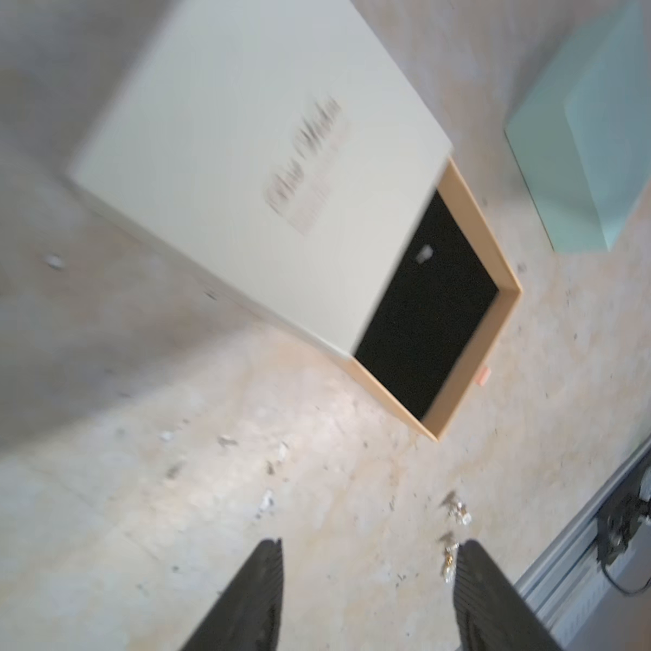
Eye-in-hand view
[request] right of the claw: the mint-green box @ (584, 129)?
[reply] yes
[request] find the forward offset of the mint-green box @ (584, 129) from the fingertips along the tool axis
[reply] About 6.2 in, forward only.
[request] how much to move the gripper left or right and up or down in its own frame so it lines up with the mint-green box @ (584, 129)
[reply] It's 4.7 in to the right and 3.8 in up.
